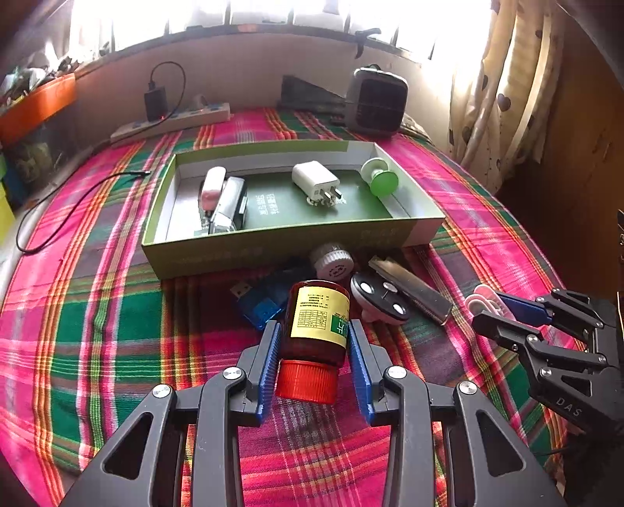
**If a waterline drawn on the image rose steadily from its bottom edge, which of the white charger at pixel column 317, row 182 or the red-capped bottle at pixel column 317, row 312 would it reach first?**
the red-capped bottle

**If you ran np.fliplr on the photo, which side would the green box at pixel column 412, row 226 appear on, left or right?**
left

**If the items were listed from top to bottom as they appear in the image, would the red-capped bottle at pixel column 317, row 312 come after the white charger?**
yes

